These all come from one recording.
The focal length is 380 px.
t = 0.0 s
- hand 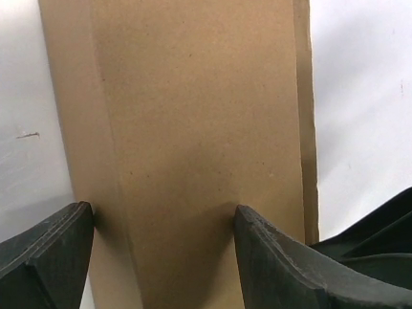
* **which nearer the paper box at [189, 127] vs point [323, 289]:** point [323, 289]
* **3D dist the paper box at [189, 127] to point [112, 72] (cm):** 3.5
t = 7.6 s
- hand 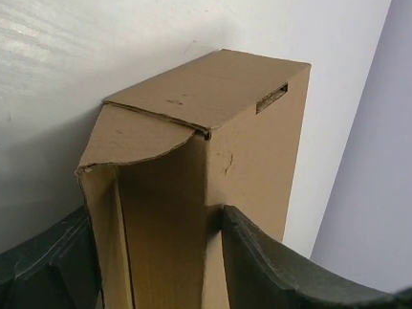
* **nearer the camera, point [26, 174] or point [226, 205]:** point [26, 174]
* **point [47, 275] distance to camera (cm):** 7.8
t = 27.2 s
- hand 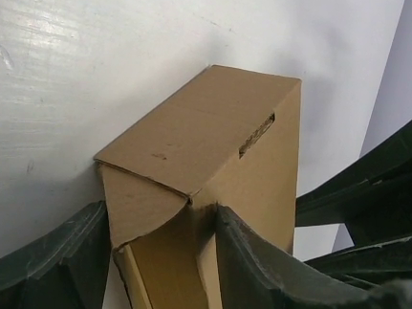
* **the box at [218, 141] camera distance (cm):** 15.0
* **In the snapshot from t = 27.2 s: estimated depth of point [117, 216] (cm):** 12.9
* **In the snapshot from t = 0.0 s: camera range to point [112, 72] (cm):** 11.5
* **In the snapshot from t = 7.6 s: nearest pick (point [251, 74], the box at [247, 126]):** box at [247, 126]
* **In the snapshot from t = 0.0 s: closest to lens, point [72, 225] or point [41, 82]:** point [72, 225]
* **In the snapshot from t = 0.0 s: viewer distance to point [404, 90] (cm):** 33.8
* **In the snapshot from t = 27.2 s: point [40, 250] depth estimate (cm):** 9.1
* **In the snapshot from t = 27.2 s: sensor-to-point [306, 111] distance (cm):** 35.8
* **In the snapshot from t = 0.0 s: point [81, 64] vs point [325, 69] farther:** point [325, 69]
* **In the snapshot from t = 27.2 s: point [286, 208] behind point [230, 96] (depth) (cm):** 3.7
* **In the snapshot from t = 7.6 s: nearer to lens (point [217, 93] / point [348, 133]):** point [217, 93]
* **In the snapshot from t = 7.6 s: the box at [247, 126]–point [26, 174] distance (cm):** 7.9
